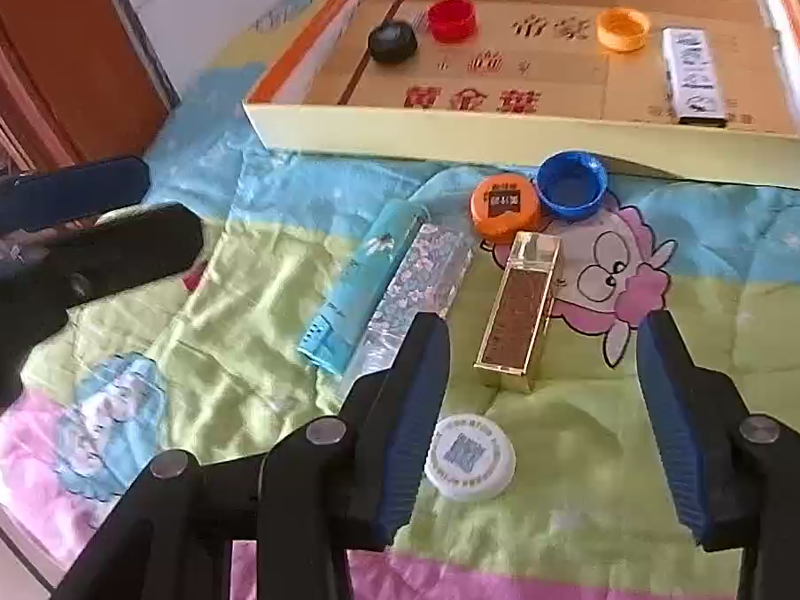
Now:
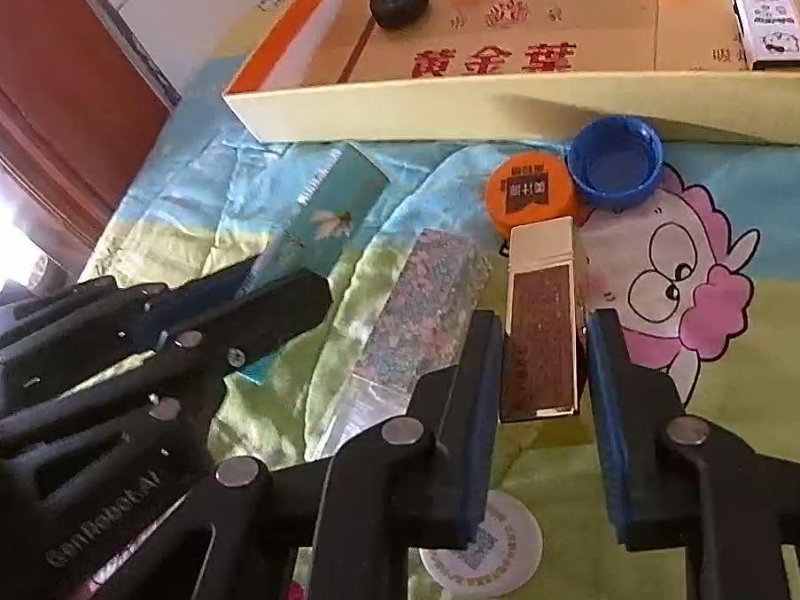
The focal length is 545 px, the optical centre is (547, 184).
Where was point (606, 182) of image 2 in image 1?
[562, 199]
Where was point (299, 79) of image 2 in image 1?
[303, 97]
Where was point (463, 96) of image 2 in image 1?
[448, 126]
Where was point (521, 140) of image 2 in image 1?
[495, 165]
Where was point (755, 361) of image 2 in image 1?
hidden
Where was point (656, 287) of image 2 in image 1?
[598, 277]
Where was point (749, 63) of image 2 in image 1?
[675, 118]
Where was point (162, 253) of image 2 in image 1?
hidden
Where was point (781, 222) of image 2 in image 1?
[693, 236]
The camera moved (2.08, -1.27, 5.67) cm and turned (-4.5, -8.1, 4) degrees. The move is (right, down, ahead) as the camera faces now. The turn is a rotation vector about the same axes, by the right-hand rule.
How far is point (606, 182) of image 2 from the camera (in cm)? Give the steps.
Same point in image 1: (562, 199)
Lens distortion: small
Corrected for the turn = (562, 199) rotated by (4.5, 8.1, -4) degrees = (639, 152)
Parallax in x = 639 − 606 = 33 px
Pixels from centre = 639 − 547 = 92 px
Depth = (focal length × move right − pixels from centre × move ahead) / parallax = (545 × 2.08 − 92 × 5.67) / 33 = (1133.6 − 521.64) / 33 = 611.96 / 33 = 18.5 cm
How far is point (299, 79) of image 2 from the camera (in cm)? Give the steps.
Same point in image 1: (303, 97)
Lens distortion: too large to triangulate
Depth by eye ≈ 26.2 cm
